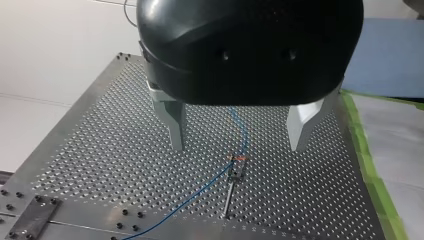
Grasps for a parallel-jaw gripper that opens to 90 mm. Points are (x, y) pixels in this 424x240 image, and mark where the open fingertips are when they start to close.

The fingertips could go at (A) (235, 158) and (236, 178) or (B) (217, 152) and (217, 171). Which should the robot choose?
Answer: A

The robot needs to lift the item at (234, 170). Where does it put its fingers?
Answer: [[224, 159], [249, 178]]

